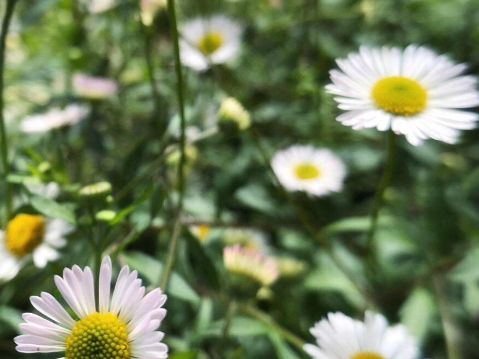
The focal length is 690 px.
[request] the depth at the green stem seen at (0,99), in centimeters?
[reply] It's 10.3 centimeters away.
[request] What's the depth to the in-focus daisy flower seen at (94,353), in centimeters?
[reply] The depth is 7.9 centimeters.
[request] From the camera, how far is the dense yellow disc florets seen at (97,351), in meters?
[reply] The dense yellow disc florets seen at (97,351) sits about 0.079 meters away.
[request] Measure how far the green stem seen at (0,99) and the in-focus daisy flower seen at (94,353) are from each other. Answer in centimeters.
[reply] Best guess: 4.3 centimeters.
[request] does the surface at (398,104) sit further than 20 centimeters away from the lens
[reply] No.
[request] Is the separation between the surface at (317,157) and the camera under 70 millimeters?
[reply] No.
